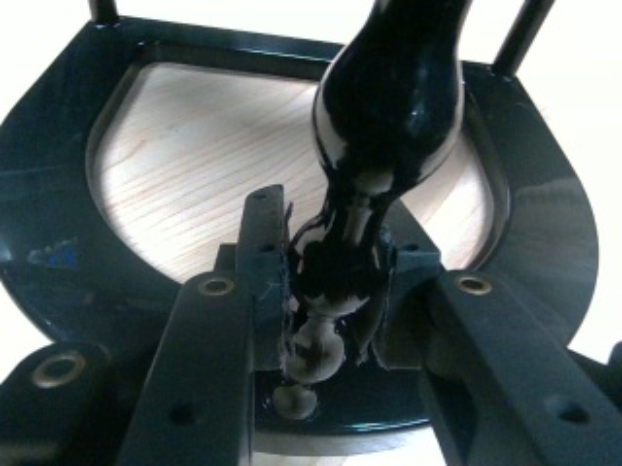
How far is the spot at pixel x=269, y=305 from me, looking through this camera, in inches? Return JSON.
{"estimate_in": 3.1}

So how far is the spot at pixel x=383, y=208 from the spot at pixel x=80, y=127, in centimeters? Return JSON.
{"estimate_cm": 16.7}

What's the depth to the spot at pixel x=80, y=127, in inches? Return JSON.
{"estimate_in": 7.4}

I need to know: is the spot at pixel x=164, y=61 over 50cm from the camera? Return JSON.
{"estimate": false}

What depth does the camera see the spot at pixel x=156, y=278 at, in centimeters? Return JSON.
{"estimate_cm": 14.1}

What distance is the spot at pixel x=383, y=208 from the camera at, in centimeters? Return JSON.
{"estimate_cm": 7.8}

